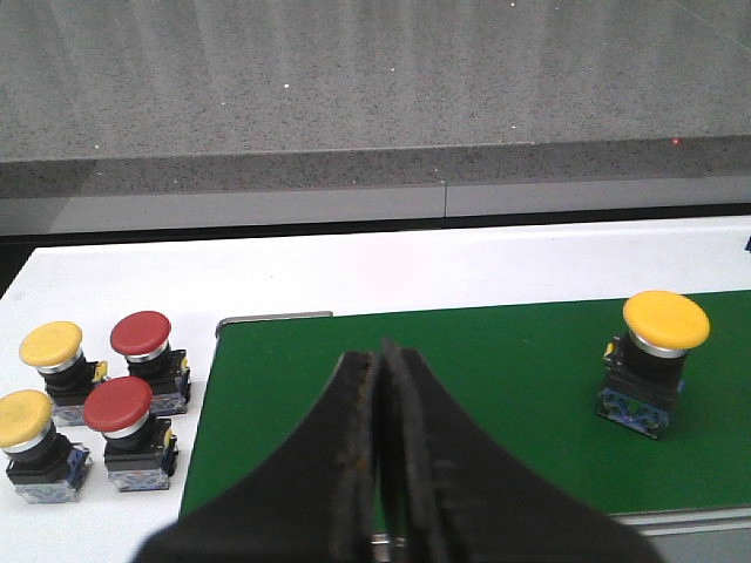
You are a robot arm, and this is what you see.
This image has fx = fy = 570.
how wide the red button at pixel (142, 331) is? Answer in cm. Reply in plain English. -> Something like 3.6 centimetres.
